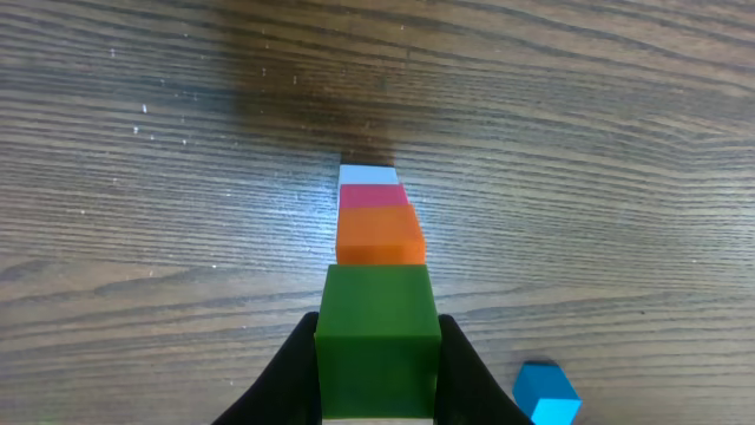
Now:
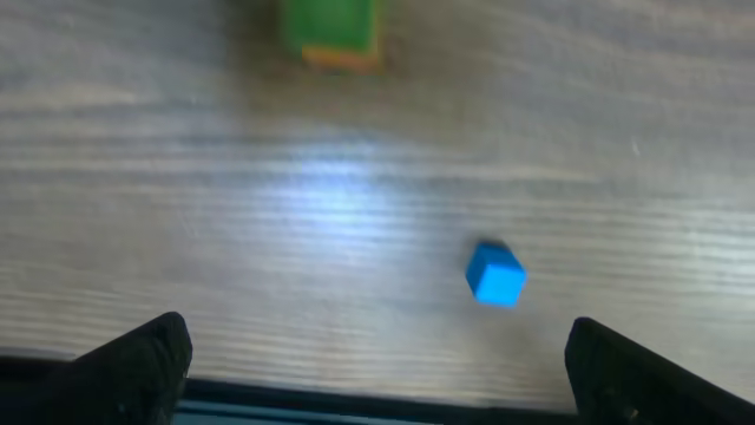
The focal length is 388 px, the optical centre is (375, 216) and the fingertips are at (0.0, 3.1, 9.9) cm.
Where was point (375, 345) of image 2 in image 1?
out of view
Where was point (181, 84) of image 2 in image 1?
[199, 254]
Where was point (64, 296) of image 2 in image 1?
out of view
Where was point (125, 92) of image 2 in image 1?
[144, 267]
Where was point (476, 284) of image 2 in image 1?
[530, 413]
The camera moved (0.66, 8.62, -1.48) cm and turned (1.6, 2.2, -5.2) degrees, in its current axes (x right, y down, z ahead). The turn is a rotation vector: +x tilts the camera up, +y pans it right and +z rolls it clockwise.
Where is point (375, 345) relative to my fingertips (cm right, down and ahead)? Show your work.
Match in image 1: out of view, so can't triangulate
Depth by eye ≈ 28.1 cm
Right of the camera = (x − centre x) × depth / focal length = (375 − 375) × 28.1 / 388 = 0.0 cm
Down from the camera = (y − centre y) × depth / focal length = (345 − 216) × 28.1 / 388 = 9.3 cm
Offset = (right, down, depth) − fingertips = (0.0, 9.3, 28.1) − (0.0, 3.1, 9.9) = (0.0, 6.2, 18.2) cm
Is that point where the fingertips would close? no
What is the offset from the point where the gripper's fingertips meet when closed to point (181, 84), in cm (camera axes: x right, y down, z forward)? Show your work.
Match in image 1: (199, 254)
Lens distortion: small
Without the rotation = (199, 254) rotated by (-1.6, -2.2, 5.2) degrees = (177, 249)
Shift in y = 249 − 84 = 165 px
Pixels from centre = 249 − 216 = 33 px
Depth = (focal length × move down − pixels from centre × move ahead) / shift = (388 × 8.62 − 33 × (-1.48)) / 165 = (3344.56 − (-48.84)) / 165 = 3393.4 / 165 = 20.6 cm
Right of the camera ≈ -10.5 cm
Down from the camera ≈ -7.1 cm
Offset = (right, down, depth) − fingertips = (-10.5, -7.1, 20.6) − (0.0, 3.1, 9.9) = (-10.5, -10.2, 10.7) cm
Is that point where the fingertips would close? no
